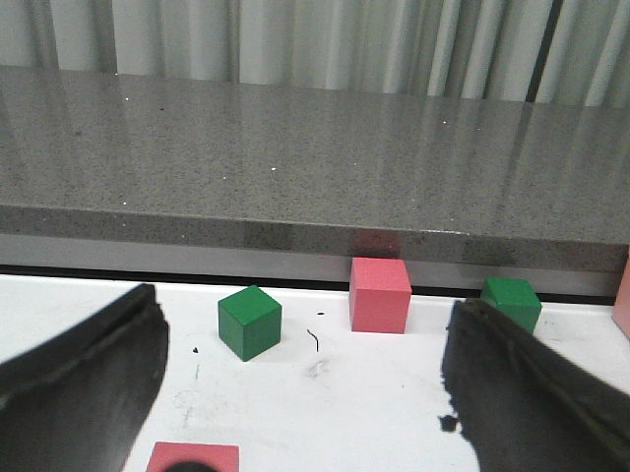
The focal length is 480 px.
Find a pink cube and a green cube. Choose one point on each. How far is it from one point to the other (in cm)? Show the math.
Pink cube: at (379, 280), depth ≈ 53.3 cm
Green cube: at (250, 315), depth ≈ 48.7 cm
Difference in the image plane ≈ 13.9 cm
Depth difference = 53.3 - 48.7 = 4.6 cm
Distance = √(difference in the image plane² + depth difference²) = √(13.9² + 4.6²) = 14.6 cm
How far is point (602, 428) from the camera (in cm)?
6.6
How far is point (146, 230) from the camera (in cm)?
57.3
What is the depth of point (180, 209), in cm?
57.3
